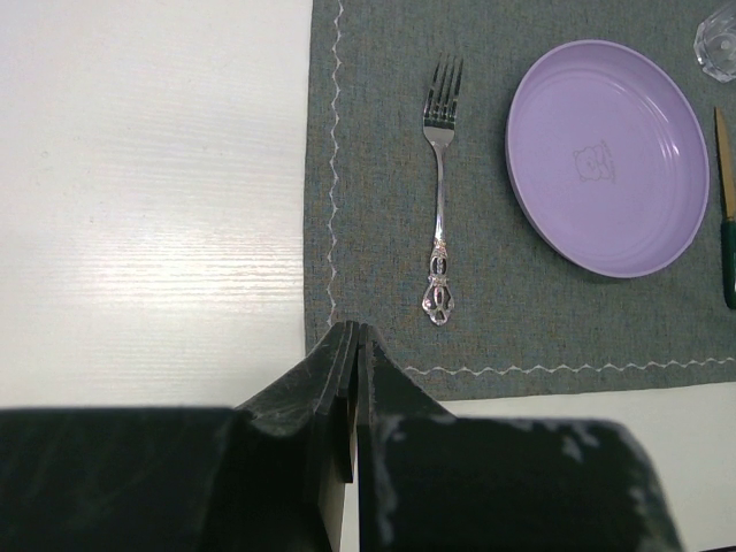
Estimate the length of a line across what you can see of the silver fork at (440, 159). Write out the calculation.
True size: about 20.9 cm
Edge pixels: (434, 322), (444, 60)
Size in pixels = sqrt((444 - 434)^2 + (322 - 60)^2) = 262 px
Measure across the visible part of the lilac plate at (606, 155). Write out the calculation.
True size: about 19.8 cm
Edge pixels: (552, 50), (661, 267)
Size in pixels = sqrt((661 - 552)^2 + (267 - 50)^2) = 243 px
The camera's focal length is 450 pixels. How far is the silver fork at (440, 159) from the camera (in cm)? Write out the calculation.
Distance from the camera = focal length * true size / size in pixels = 450 * 20.9 / 262 = 35.9 cm
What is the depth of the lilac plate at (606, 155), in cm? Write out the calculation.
Distance from the camera = focal length * true size / size in pixels = 450 * 19.8 / 243 = 36.7 cm
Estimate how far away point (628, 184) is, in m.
0.39
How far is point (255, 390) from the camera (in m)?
0.29
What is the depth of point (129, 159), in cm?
29.0
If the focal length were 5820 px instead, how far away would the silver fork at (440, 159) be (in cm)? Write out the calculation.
Distance from the camera = focal length * true size / size in pixels = 5820 * 20.9 / 262 = 464.3 cm
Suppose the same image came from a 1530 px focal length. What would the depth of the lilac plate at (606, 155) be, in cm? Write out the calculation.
Distance from the camera = focal length * true size / size in pixels = 1530 * 19.8 / 243 = 124.7 cm
